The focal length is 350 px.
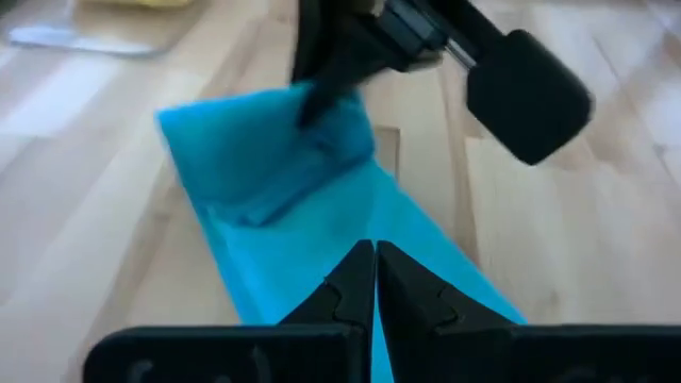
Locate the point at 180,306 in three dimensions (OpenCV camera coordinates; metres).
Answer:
(-0.075, 0.052, 0.158)

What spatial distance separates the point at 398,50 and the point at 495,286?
0.121 metres

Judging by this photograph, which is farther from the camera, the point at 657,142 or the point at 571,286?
the point at 657,142

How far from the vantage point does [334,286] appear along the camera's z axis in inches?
2.89

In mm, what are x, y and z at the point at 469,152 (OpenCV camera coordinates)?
(83, -27, 227)

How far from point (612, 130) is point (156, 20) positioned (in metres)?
0.386

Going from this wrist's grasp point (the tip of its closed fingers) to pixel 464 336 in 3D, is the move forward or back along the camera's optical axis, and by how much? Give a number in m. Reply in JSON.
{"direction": "back", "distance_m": 0.063}

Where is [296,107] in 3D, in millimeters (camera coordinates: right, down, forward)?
(-24, -43, 173)

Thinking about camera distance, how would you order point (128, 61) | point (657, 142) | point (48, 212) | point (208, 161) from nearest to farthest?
point (208, 161) < point (48, 212) < point (657, 142) < point (128, 61)

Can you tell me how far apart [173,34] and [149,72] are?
56 millimetres

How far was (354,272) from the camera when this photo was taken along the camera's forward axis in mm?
81

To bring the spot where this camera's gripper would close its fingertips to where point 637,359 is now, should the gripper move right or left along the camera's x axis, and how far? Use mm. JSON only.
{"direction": "right", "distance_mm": 20}

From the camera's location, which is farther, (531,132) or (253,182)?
(253,182)

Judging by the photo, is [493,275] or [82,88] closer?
[493,275]

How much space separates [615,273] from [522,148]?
0.116 m

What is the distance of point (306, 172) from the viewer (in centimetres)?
18.9

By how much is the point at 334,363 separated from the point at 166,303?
0.495 feet

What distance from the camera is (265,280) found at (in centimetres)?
16.0

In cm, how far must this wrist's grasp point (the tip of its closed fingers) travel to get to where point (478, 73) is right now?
6.8

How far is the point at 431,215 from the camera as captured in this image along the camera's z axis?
0.639ft

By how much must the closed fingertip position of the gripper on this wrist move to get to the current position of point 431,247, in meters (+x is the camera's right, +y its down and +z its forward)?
(0.035, 0.008, 0.069)

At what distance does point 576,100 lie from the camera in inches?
4.22

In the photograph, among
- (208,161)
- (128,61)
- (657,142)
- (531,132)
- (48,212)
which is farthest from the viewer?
(128,61)

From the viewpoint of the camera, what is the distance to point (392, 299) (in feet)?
0.267

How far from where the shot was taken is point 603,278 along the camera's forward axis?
175 millimetres

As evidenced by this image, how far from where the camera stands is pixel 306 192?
7.46 inches

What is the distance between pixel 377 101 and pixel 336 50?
0.109m
